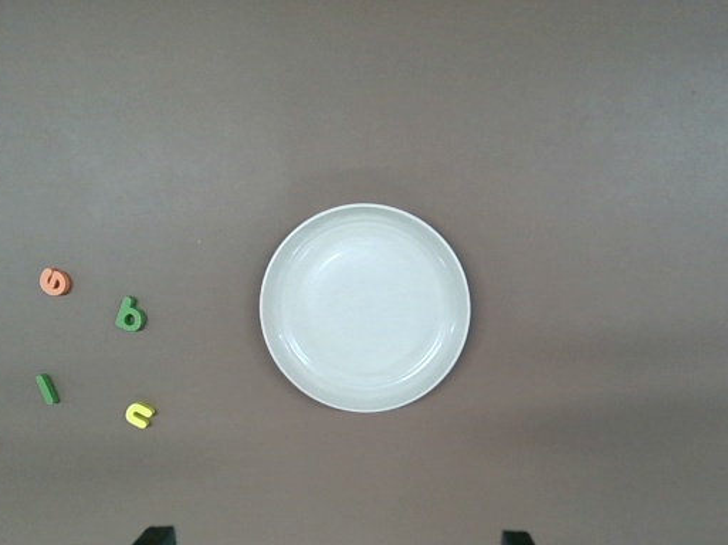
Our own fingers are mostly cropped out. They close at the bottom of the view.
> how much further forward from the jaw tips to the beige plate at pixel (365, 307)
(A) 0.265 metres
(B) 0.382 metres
B
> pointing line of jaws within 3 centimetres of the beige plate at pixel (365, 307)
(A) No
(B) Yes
A
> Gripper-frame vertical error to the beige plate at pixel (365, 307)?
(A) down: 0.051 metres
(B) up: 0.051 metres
B
